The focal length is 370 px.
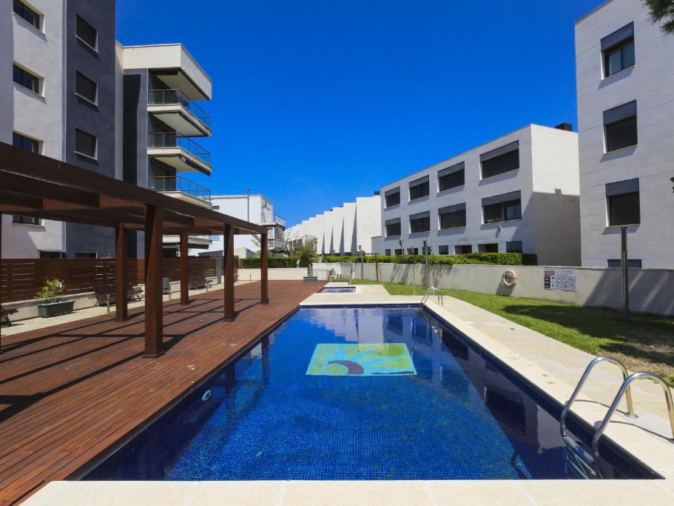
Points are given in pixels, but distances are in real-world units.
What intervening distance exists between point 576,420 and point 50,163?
6.82 m

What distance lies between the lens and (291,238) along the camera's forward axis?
61.7 m

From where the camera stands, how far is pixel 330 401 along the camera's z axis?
17.8ft

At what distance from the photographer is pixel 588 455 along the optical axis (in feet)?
12.2

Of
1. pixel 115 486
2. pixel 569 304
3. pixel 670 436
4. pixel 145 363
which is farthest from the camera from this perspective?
pixel 569 304

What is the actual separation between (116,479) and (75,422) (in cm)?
113

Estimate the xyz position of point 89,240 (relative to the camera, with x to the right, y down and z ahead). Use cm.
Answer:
(-1155, -59, 1766)

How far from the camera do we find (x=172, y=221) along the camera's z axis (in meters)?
9.78

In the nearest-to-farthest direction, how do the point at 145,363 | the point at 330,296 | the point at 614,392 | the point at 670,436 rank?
the point at 670,436, the point at 614,392, the point at 145,363, the point at 330,296

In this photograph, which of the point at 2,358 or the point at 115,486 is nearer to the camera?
the point at 115,486

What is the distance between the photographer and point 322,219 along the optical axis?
65004mm

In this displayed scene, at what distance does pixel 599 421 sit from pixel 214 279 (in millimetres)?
24511

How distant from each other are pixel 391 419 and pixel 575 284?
12110 millimetres

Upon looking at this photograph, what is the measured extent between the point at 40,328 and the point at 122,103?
16975 millimetres

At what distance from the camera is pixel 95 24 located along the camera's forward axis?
18338 millimetres

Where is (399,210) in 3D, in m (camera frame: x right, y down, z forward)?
(6.41, -4.28, 37.62)

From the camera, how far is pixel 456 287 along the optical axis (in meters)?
19.8

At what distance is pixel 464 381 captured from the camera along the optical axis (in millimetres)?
6228

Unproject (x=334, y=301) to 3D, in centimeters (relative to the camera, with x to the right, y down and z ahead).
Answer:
(-10, 198, 1542)

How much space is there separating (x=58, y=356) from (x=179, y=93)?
66.6 feet

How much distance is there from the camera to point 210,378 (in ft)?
19.9

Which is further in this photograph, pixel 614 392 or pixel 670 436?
pixel 614 392
